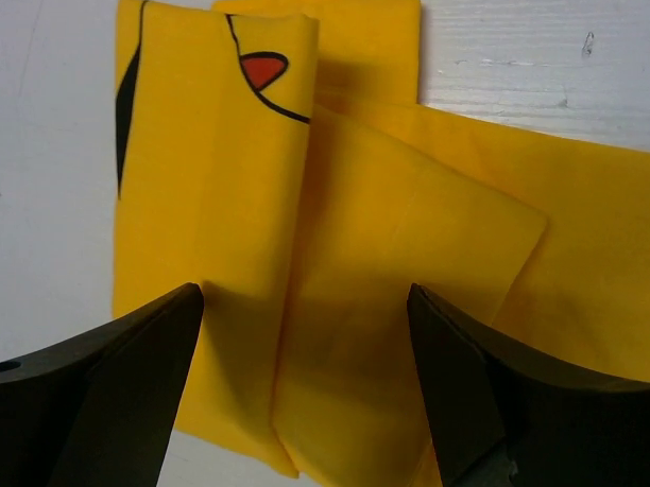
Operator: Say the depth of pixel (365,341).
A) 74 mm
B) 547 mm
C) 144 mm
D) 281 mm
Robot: C) 144 mm
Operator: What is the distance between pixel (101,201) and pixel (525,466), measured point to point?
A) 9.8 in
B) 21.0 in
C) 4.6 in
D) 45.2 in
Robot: A) 9.8 in
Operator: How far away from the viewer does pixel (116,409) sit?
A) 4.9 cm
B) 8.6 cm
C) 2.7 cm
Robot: B) 8.6 cm
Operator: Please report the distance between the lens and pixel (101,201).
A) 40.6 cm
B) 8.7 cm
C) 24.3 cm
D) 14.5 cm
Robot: C) 24.3 cm
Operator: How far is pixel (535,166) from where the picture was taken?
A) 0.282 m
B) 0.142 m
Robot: B) 0.142 m
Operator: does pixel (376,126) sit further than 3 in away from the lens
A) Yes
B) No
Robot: A) Yes
